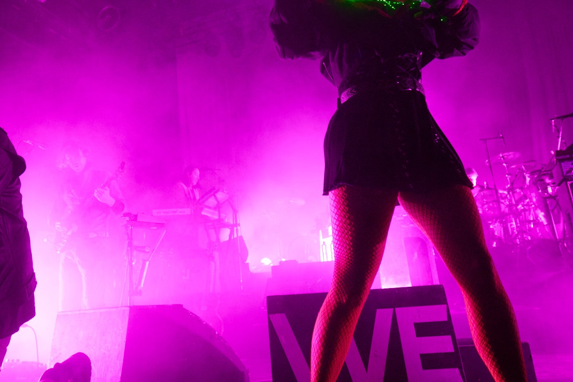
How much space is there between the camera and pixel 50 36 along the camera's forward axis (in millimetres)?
8394

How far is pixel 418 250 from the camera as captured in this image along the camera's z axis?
6.53 m

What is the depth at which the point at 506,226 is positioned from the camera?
810 centimetres

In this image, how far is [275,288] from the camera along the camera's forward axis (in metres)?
6.71

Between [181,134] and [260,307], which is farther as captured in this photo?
[181,134]

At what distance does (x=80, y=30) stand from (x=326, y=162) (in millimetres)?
8924

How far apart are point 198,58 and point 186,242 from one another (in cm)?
497

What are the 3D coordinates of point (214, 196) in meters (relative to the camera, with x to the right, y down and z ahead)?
(-1.32, 0.08, 8.34)

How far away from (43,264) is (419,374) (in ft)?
24.2

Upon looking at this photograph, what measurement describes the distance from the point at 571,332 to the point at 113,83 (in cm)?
913

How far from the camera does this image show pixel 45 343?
22.6ft

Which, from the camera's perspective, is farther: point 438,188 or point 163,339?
point 163,339

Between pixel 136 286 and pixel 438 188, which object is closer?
pixel 438 188

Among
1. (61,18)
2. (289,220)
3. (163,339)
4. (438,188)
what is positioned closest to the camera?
(438,188)

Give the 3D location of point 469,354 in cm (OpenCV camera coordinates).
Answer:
(96, 86, 281)

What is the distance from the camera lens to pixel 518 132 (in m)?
9.31

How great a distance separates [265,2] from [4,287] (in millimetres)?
9257

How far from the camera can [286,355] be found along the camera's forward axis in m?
2.56

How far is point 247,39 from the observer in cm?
1050

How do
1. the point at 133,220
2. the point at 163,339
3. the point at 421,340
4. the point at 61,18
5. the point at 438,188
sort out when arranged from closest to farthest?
the point at 438,188
the point at 421,340
the point at 163,339
the point at 133,220
the point at 61,18

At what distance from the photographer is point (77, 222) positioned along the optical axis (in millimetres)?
6705

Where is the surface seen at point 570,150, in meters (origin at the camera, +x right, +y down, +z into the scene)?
(3.18, -0.50, 5.79)

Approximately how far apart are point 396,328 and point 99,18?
8.36 meters
